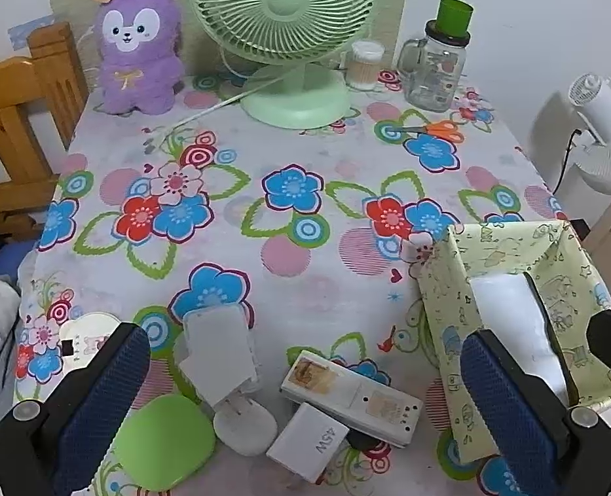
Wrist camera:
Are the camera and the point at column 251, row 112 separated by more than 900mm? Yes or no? No
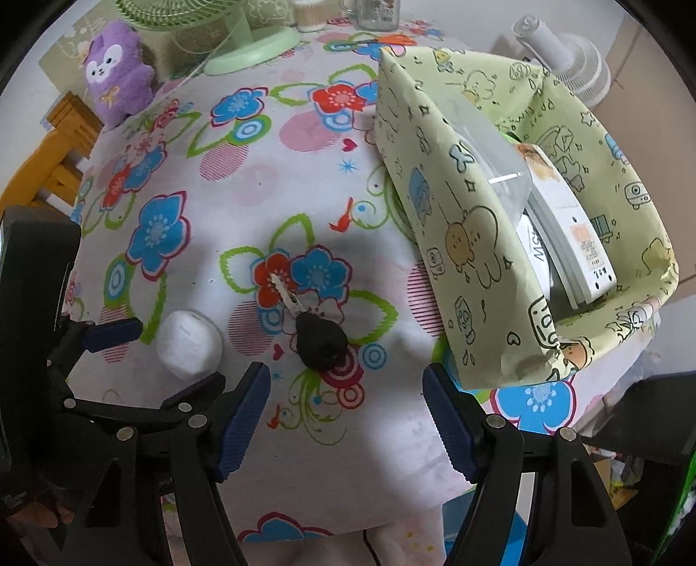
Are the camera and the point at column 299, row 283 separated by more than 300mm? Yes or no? No
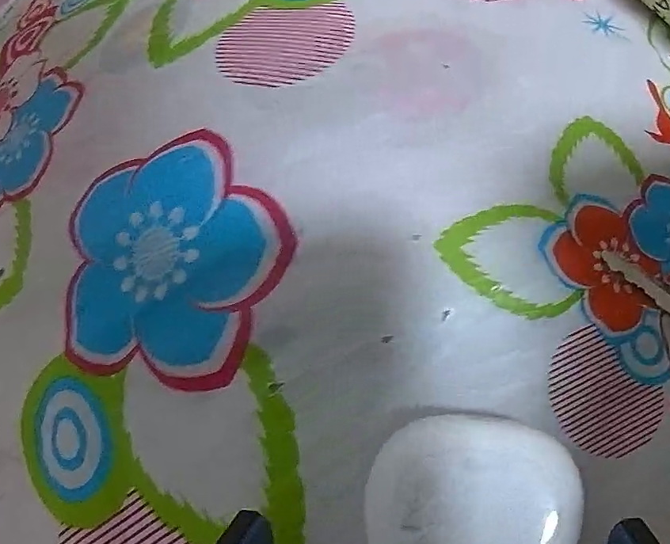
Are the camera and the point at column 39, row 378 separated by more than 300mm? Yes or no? No
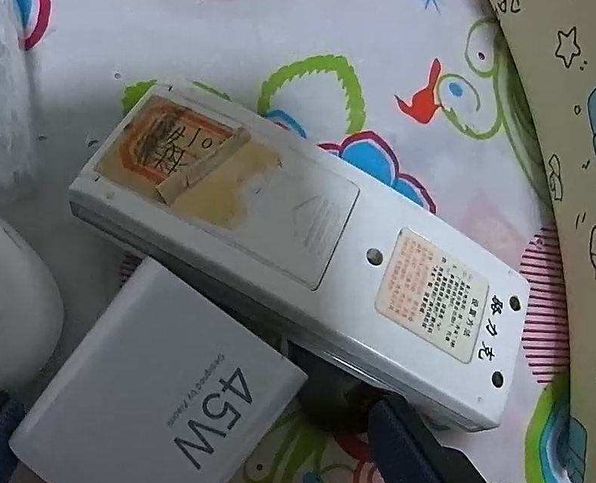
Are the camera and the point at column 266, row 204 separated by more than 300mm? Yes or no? No
